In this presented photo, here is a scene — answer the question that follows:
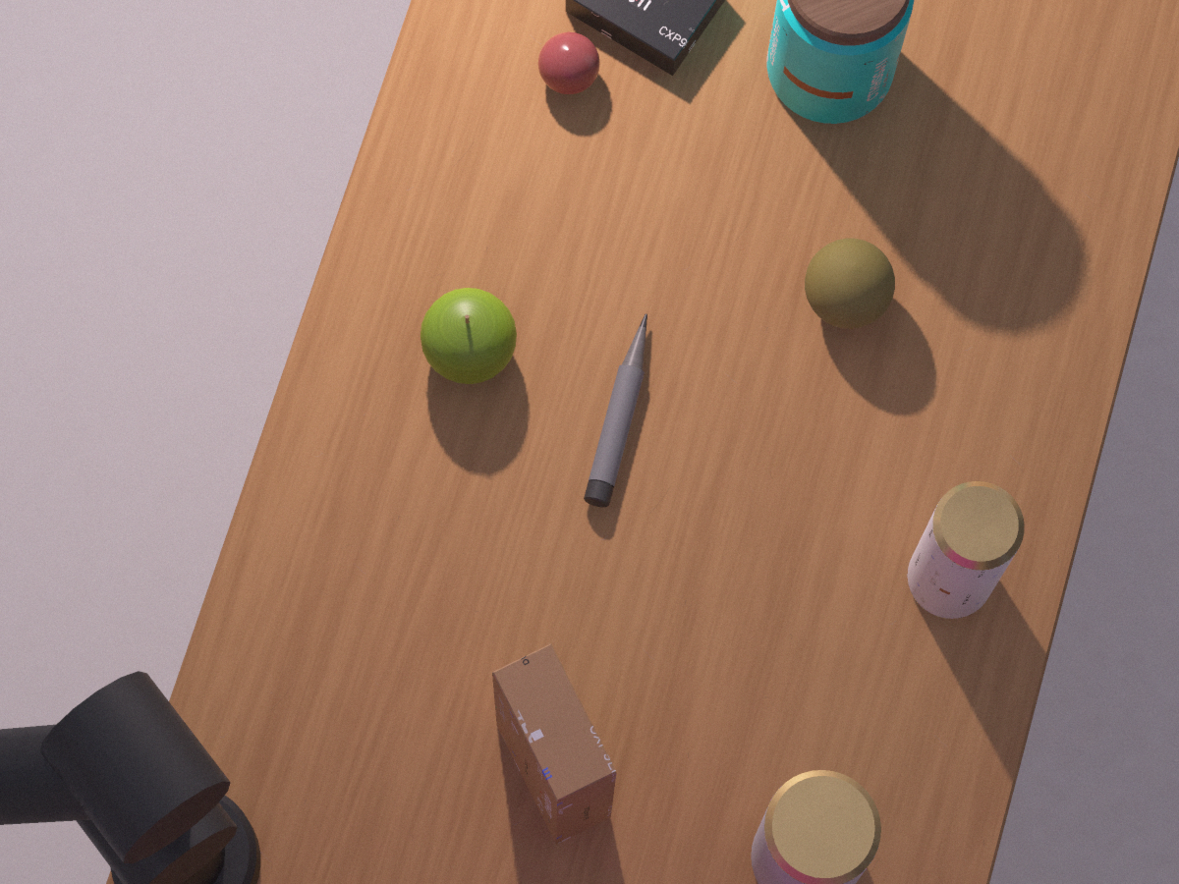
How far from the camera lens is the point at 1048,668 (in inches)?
99.71

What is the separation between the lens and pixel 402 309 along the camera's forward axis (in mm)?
1877

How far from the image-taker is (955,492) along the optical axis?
171.0 centimetres

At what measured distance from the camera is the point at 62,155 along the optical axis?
2652 mm

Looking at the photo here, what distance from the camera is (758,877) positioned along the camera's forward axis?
69.24 inches

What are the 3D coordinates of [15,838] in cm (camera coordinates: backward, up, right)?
(-248.0, -33.2, -48.1)

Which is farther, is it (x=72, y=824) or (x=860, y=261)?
(x=72, y=824)

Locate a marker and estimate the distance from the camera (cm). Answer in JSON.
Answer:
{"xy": [617, 422], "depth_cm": 184.1}

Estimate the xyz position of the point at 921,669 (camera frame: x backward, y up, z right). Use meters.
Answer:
(-1.817, -0.140, 0.204)

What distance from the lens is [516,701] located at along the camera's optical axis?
64.79 inches

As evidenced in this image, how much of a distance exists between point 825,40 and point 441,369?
31.0 centimetres

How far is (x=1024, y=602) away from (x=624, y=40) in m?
0.445

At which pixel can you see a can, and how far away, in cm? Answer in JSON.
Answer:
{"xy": [965, 549], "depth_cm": 170.0}

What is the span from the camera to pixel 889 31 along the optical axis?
5.915ft

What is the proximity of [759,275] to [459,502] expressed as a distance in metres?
0.242

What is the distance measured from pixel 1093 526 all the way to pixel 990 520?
88.8 centimetres

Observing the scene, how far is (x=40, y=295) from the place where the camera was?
8.579 ft

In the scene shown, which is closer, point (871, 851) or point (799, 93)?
point (871, 851)

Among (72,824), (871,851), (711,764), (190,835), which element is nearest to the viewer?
(190,835)
